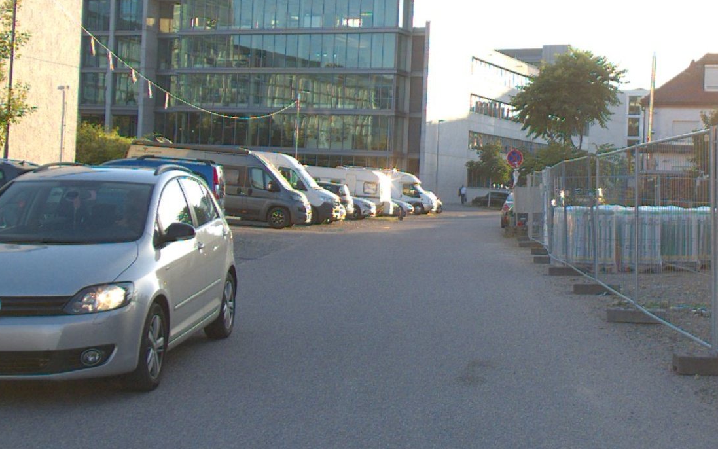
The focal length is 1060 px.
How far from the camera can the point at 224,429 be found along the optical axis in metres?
6.70

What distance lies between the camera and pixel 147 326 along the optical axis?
7.79m

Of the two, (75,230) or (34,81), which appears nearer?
(75,230)

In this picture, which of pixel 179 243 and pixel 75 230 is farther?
pixel 75 230

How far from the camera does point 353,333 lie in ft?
35.4

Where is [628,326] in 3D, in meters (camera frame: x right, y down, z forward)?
(3.01, 1.09, 11.65)

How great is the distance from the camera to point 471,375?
8.49 meters

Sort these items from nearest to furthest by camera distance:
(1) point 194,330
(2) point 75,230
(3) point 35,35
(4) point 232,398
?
(4) point 232,398 → (1) point 194,330 → (2) point 75,230 → (3) point 35,35

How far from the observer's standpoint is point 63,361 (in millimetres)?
7487

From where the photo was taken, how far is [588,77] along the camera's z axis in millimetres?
36753

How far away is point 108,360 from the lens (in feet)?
24.9

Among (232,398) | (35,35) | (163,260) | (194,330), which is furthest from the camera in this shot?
(35,35)

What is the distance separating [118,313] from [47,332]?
474 millimetres

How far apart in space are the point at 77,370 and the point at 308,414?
1.62m

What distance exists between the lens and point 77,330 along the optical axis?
7.46m

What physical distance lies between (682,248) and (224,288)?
1287 centimetres

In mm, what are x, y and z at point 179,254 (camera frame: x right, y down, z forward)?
(-1401, 225, 8542)

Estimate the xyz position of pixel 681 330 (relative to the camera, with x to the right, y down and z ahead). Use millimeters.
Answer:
(3484, 1097, 11190)

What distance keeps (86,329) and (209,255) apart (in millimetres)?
2025

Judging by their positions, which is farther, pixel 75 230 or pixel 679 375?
pixel 75 230

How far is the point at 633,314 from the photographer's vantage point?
1200 centimetres

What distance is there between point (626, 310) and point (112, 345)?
6451 millimetres

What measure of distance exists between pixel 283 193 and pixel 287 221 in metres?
0.94
